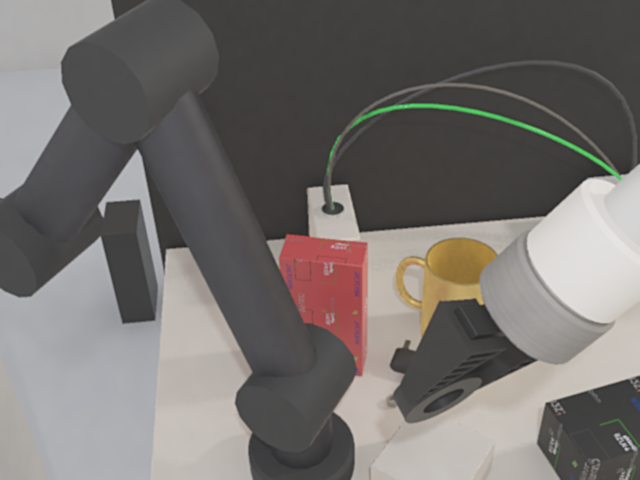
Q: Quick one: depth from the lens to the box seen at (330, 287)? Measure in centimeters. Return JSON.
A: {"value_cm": 84.6}
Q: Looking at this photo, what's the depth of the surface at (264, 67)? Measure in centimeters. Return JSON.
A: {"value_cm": 96.4}
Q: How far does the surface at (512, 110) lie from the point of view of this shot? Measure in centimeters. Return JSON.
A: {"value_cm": 103.4}
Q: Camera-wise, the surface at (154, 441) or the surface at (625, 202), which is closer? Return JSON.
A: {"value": "surface at (625, 202)"}
